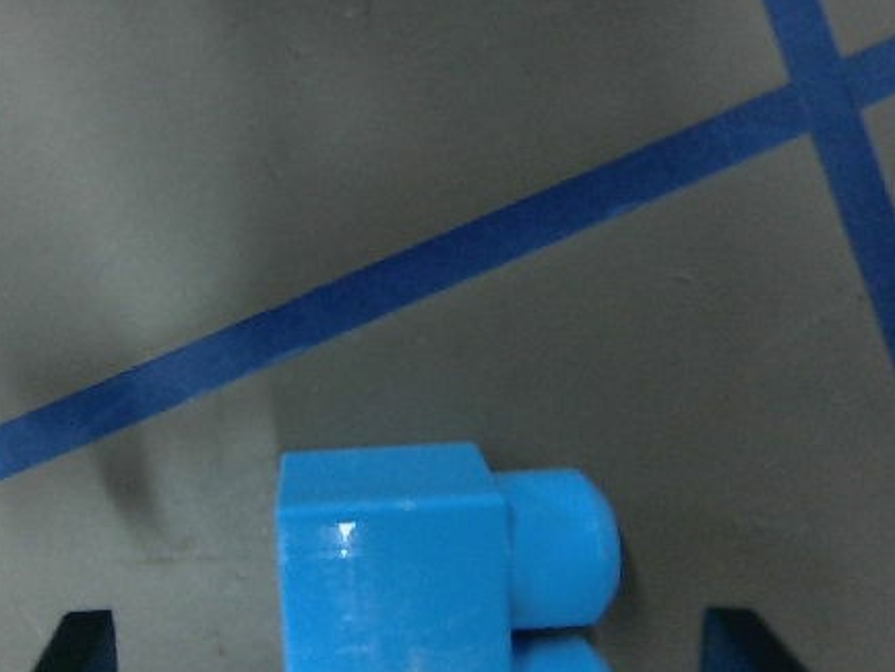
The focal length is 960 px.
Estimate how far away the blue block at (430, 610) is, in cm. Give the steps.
Actual size: about 5.4 cm
Edge pixels: (285, 612), (603, 608)
Size in the image = sqrt((603 - 285)^2 + (612 - 608)^2) = 318 px
Distance from the camera = focal length * actual size / size in the image = 960 * 5.4 / 318 = 16.3 cm
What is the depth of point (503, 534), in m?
0.153
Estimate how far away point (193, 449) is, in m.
0.182
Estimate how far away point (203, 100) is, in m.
0.174
